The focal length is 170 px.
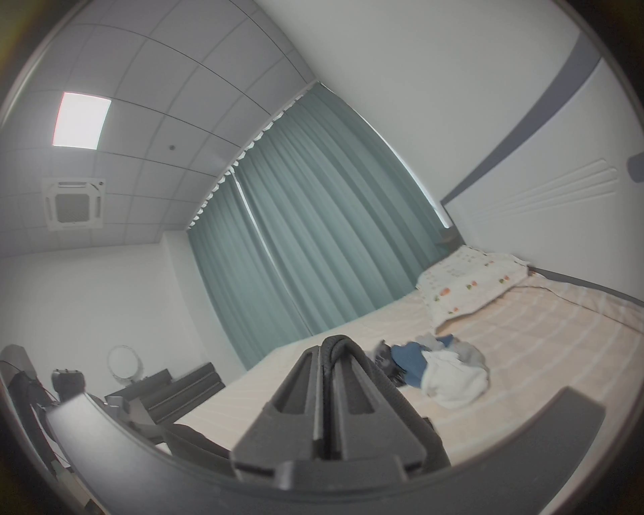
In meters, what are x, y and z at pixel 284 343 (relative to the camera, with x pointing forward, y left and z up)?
(2.069, 0.469, -1.099)

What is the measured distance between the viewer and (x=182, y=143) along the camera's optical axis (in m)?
1.446

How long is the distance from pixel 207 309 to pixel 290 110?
10.498 ft

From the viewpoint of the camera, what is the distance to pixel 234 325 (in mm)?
2443

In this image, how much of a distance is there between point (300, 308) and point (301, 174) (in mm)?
1484

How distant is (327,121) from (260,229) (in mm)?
1476

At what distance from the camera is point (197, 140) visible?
1.543 meters

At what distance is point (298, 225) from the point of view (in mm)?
1842

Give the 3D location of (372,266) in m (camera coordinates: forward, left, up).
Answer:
(1.574, -0.472, -0.084)

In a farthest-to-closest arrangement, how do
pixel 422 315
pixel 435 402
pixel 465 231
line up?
pixel 465 231 → pixel 422 315 → pixel 435 402

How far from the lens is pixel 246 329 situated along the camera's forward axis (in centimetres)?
233.3

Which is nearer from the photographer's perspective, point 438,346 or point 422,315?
point 438,346

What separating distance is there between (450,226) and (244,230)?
2268 mm

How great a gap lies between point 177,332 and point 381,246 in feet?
10.574

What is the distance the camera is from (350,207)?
1605 mm

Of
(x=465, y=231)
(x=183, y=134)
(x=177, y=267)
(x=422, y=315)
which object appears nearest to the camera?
(x=422, y=315)

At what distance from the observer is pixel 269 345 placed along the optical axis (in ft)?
7.147

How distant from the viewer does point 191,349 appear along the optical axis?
2.213m

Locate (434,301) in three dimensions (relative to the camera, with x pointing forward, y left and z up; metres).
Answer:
(0.633, -0.469, -0.184)

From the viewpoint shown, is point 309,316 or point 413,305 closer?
point 413,305

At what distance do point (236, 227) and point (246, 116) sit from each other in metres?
1.448

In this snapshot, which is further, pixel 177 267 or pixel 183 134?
pixel 177 267

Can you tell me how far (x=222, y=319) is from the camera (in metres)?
2.552
